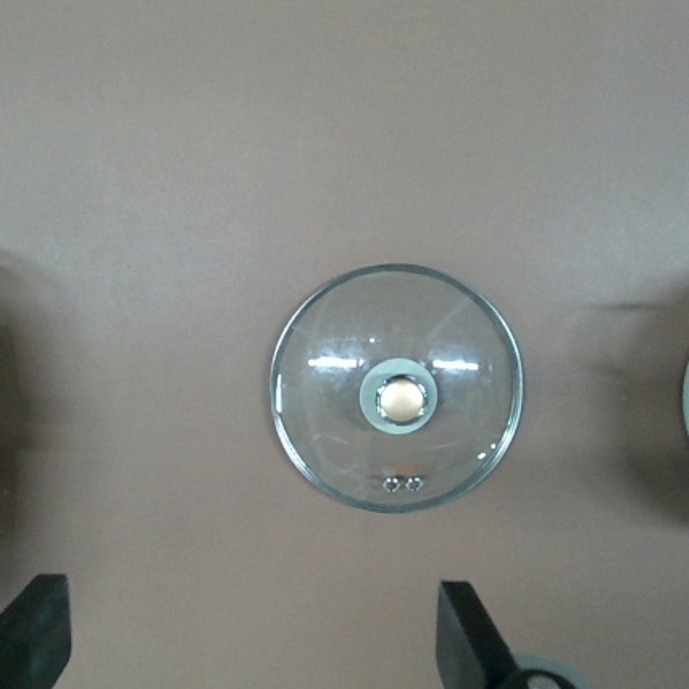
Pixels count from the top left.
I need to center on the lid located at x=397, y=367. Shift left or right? right
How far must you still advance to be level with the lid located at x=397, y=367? 410 mm
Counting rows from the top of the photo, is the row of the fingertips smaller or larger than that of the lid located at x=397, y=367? larger
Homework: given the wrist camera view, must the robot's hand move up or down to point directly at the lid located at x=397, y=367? up
